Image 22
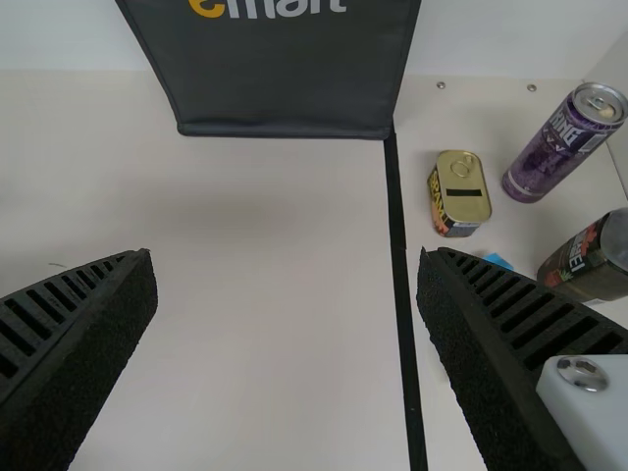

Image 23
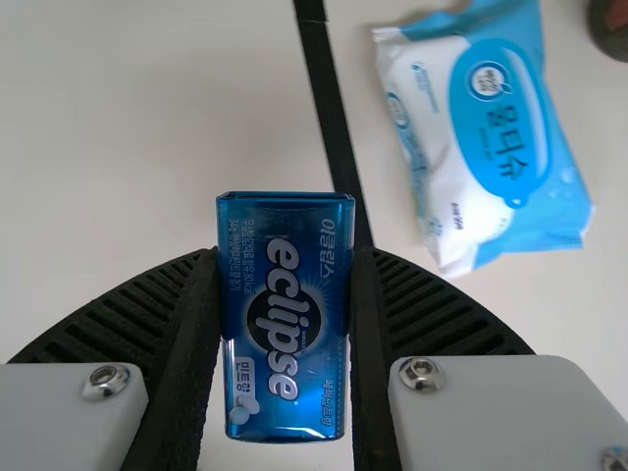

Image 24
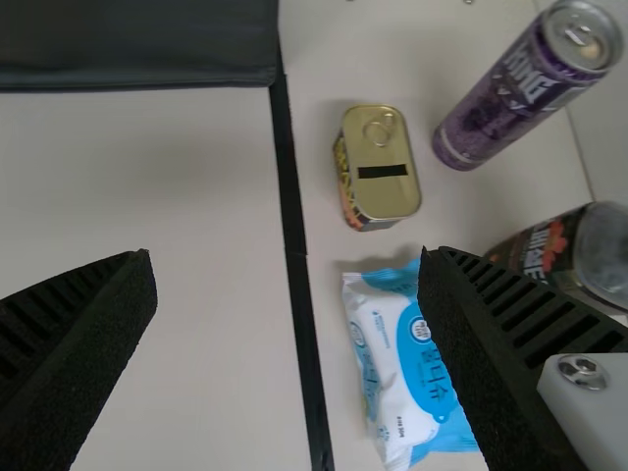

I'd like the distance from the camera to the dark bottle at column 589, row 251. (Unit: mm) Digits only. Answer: 236
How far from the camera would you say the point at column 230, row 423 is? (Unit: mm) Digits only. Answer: 295
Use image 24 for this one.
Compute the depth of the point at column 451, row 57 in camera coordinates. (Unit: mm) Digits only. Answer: 414
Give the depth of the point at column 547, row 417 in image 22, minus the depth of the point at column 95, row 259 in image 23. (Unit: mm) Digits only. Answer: -208
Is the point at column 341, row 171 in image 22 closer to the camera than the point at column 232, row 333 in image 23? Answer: No
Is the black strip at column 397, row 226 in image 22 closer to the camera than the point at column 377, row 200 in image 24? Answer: No
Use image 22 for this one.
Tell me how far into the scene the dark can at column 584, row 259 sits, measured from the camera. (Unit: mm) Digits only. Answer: 372
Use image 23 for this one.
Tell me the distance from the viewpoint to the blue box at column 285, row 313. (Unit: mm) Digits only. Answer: 108
